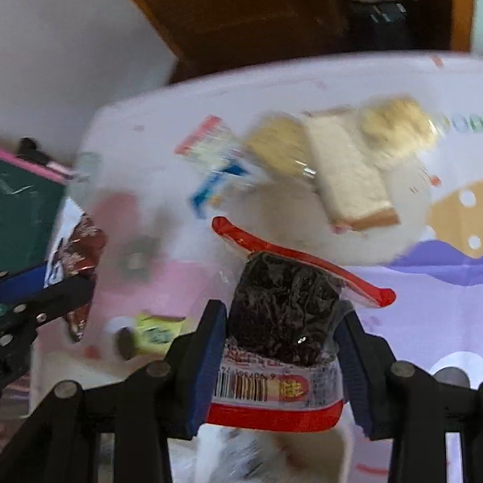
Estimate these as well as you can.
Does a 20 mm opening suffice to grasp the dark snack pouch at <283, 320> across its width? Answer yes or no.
no

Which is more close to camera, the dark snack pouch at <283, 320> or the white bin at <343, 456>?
The dark snack pouch is closer to the camera.

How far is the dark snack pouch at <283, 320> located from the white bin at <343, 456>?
~5.1 in

